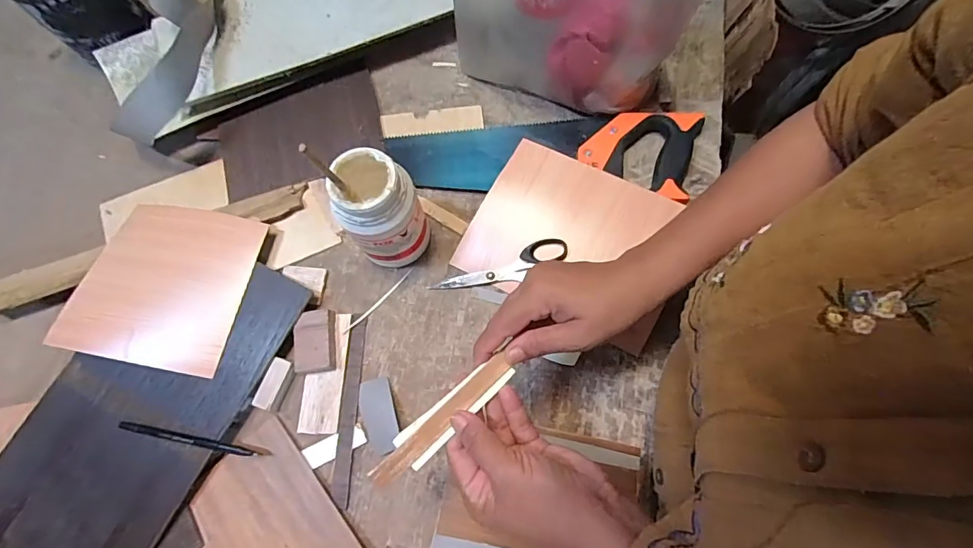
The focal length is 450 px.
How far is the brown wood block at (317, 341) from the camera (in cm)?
47.1
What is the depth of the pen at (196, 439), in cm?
44.1
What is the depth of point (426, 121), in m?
0.555
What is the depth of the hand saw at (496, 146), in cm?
52.6
